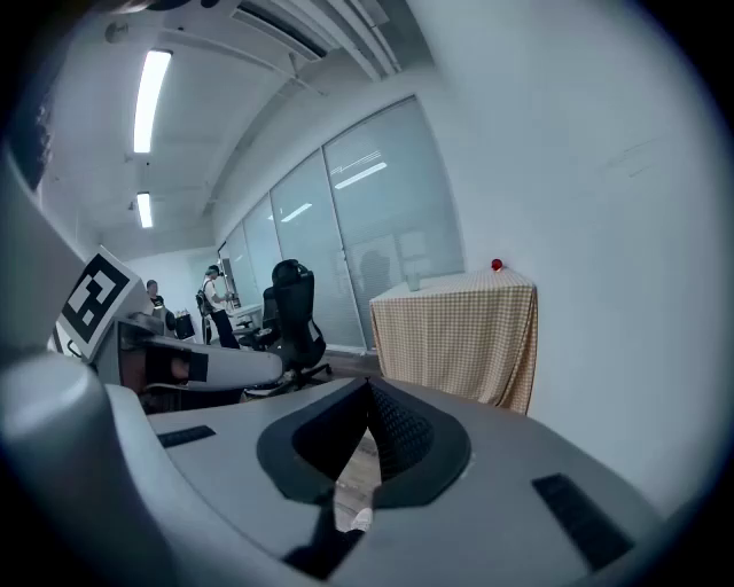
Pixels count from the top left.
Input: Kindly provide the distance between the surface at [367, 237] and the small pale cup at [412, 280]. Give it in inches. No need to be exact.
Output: approximately 31in
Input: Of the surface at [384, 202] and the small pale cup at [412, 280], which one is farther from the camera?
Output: the surface at [384, 202]
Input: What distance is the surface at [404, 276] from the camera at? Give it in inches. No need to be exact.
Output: approximately 58in
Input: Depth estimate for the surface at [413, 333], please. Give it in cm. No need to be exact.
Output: approximately 87cm
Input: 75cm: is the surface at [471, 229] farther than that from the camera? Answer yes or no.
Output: yes
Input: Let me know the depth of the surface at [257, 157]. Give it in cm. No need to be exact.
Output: approximately 205cm
